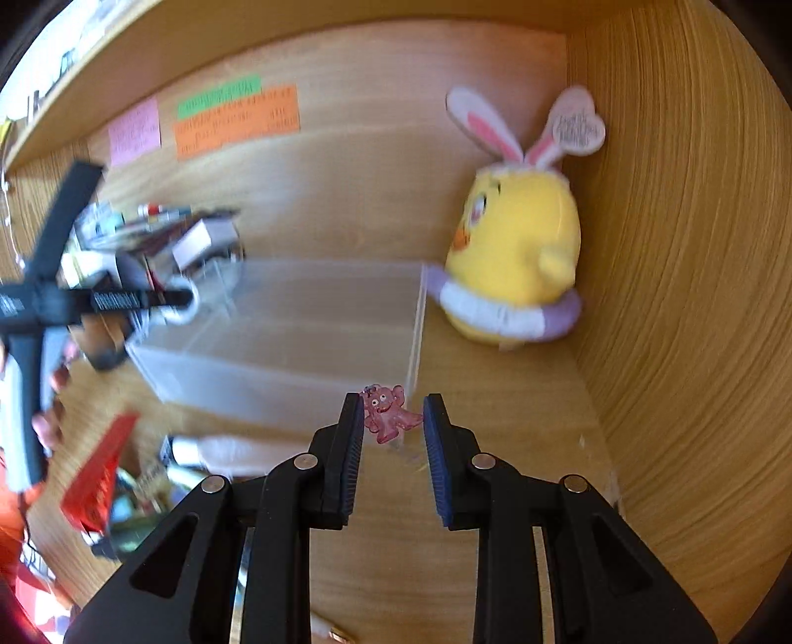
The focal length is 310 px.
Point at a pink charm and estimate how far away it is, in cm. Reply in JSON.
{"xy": [387, 412], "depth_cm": 12.9}
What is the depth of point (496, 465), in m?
0.071
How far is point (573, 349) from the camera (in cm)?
28.5
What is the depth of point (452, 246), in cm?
28.6
